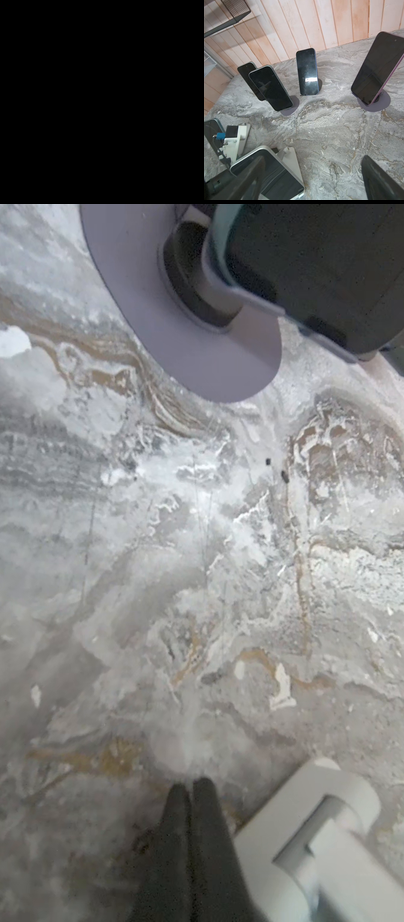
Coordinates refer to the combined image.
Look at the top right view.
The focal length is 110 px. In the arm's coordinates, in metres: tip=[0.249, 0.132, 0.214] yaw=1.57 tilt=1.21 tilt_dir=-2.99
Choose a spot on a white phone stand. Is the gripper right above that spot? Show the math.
White phone stand: at (289, 159)
Spot straight below the gripper: (345, 184)
Gap right in the picture ≈ -0.136 m
Gap up in the picture ≈ 0.057 m
Picture right, in the arm's axes = (cos(yaw), sin(yaw)) = (cos(1.57), sin(1.57)) = (0.001, 1.000)
Picture up, in the arm's axes = (-sin(yaw), cos(yaw)) = (-1.000, 0.001)
Move = gap right × picture right + gap up × picture up = -0.136 × (0.001, 1.000) + 0.057 × (-1.000, 0.001) = (-0.057, -0.136) m
New position = tip + move = (0.249, 0.132) + (-0.057, -0.136) = (0.192, -0.004) m
Length of the move = √((-0.057)² + (-0.136)²) = 0.147 m
Lined up (within 0.02 m)? 0.147 ≥ 0.02, so no
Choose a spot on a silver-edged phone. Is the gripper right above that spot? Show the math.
Silver-edged phone: at (271, 171)
Spot straight below the gripper: (345, 184)
Gap right in the picture ≈ -0.123 m
Gap up in the picture ≈ 0.017 m
Picture right, in the arm's axes = (cos(yaw), sin(yaw)) = (cos(1.57), sin(1.57)) = (0.001, 1.000)
Picture up, in the arm's axes = (-sin(yaw), cos(yaw)) = (-1.000, 0.001)
Move = gap right × picture right + gap up × picture up = -0.123 × (0.001, 1.000) + 0.017 × (-1.000, 0.001) = (-0.017, -0.123) m
New position = tip + move = (0.249, 0.132) + (-0.017, -0.123) = (0.232, 0.009) m
Length of the move = √((-0.017)² + (-0.123)²) = 0.124 m
Lined up (within 0.02 m)? 0.124 ≥ 0.02, so no
